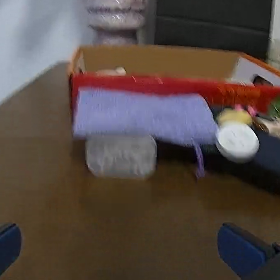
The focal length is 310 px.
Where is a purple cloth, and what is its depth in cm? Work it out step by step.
Location: (141, 117)
Edge pixels: (77, 98), (215, 139)
Apparent size = √((215 - 77)² + (139 - 98)²) = 144 px
Actual size ≈ 14.9 cm
Distance = focal length × actual size / apparent size = 310 × 14.9 / 144 = 32.1 cm
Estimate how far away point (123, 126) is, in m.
0.29
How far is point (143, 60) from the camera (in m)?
0.57
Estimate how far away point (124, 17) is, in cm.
61.1
